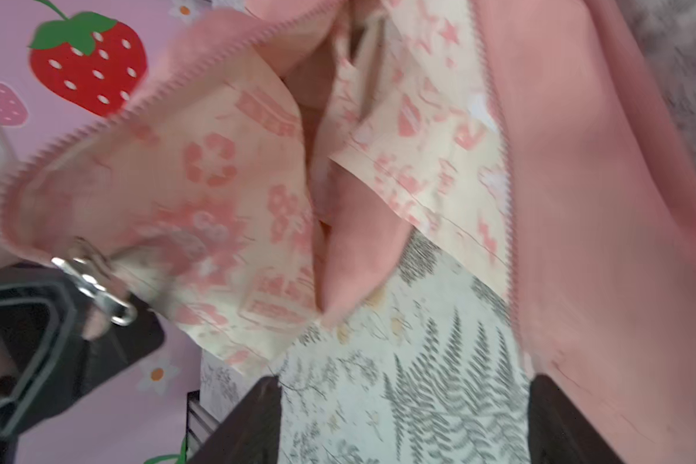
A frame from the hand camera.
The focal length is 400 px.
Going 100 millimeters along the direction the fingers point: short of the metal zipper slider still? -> No.
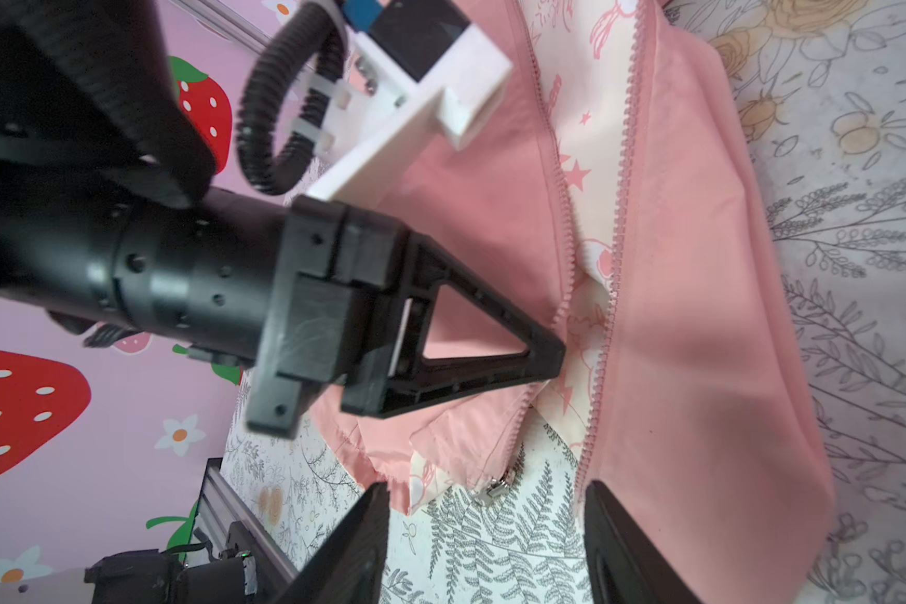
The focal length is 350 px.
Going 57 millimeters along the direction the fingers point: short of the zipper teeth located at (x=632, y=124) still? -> Yes.
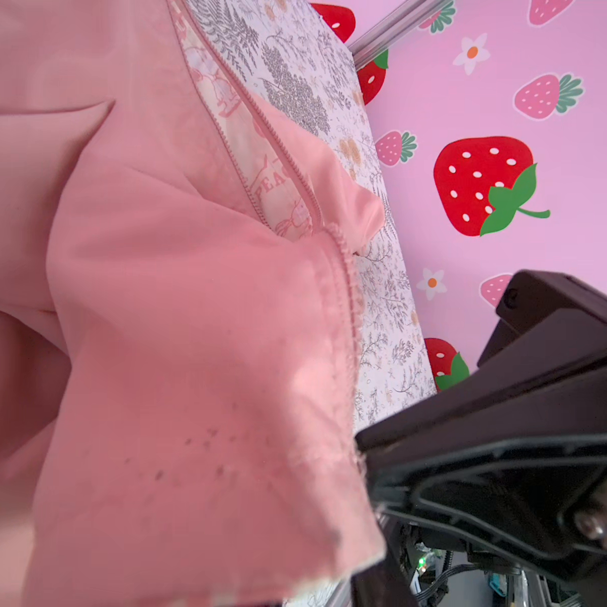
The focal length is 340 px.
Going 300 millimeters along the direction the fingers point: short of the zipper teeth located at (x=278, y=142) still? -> No.
